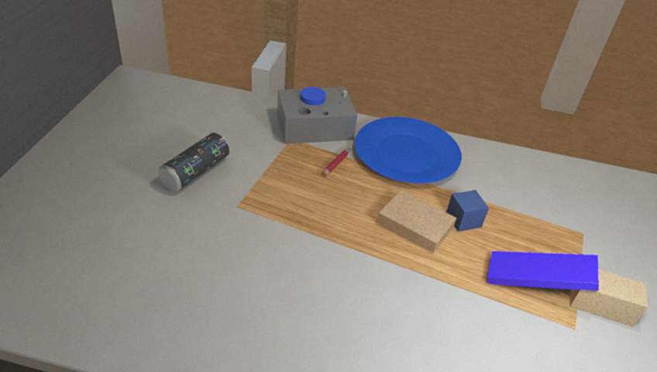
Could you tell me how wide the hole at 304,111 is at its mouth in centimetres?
2.6
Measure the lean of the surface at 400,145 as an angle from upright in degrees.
90
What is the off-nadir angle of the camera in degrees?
49
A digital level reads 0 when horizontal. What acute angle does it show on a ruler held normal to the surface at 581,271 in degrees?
69
